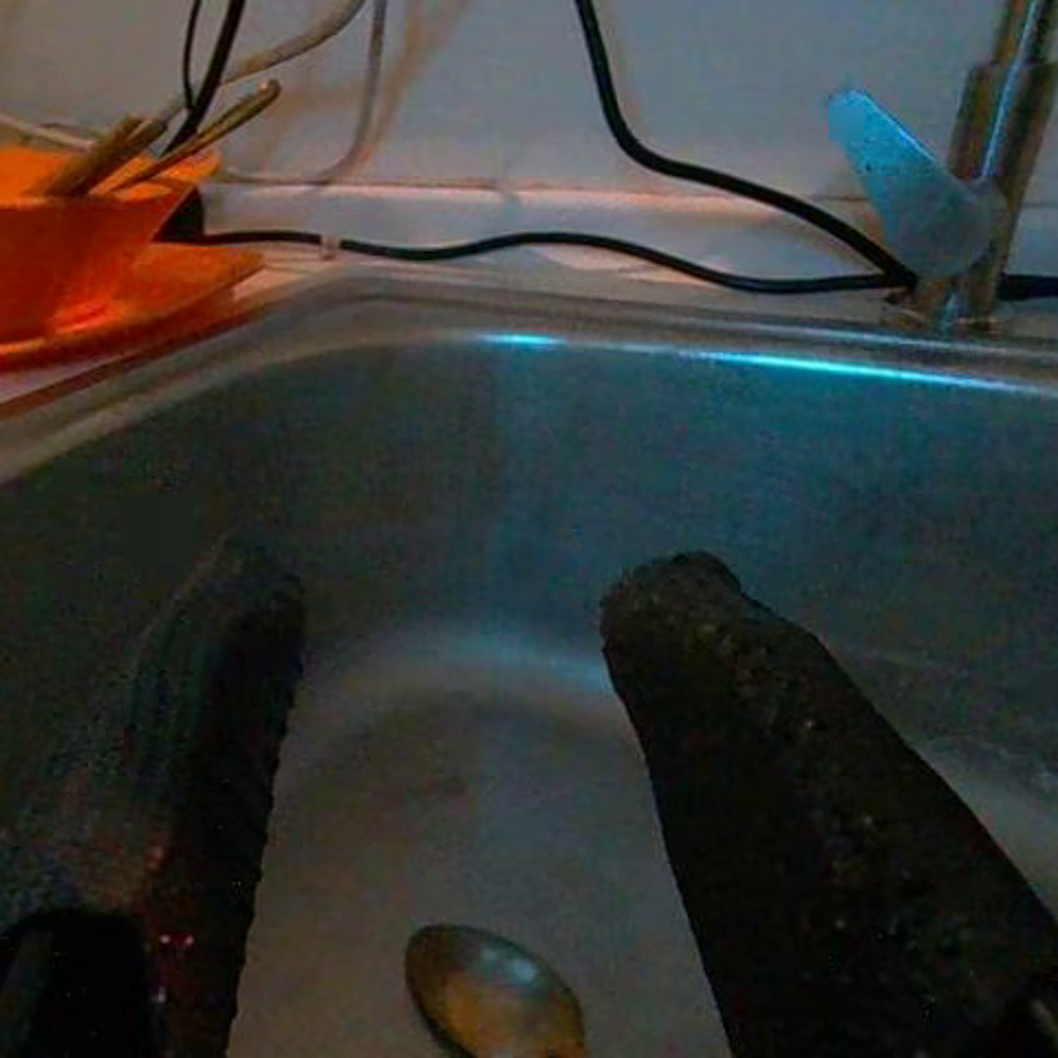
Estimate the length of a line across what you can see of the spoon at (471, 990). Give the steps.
Actual size ≈ 5.3 cm
Edge pixels: (411, 990), (571, 990)
Apparent size = 571 - 411 = 160 px
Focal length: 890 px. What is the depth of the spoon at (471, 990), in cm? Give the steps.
Depth = focal length · actual size / apparent size = 890 · 5.3 / 160 = 29.5 cm
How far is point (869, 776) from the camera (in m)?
0.064
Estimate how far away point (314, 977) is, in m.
0.294
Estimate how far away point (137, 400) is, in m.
0.305
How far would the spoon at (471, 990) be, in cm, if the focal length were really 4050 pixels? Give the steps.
Depth = focal length · actual size / apparent size = 4050 · 5.3 / 160 = 134.2 cm
